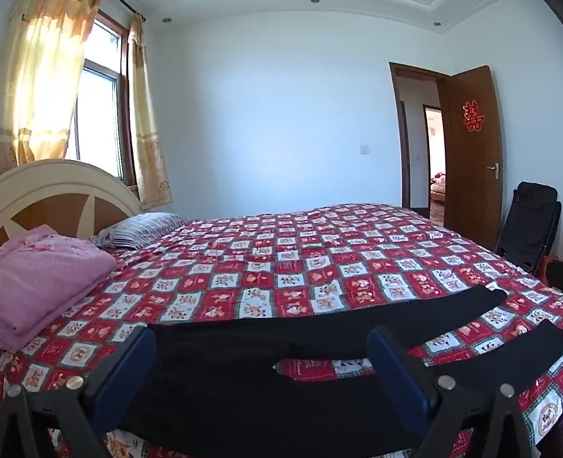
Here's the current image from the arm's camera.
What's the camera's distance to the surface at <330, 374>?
Its depth is about 14.2 inches.

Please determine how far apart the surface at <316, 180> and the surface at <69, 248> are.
88.9 inches

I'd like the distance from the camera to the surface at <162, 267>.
Around 33.2 inches.

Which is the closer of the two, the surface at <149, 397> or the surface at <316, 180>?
The surface at <149, 397>, I think.

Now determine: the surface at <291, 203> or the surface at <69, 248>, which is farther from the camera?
The surface at <291, 203>, it's more distant.

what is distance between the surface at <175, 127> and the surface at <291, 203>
About 57.1 inches.

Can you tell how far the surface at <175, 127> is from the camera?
I'd say 92.2 inches.

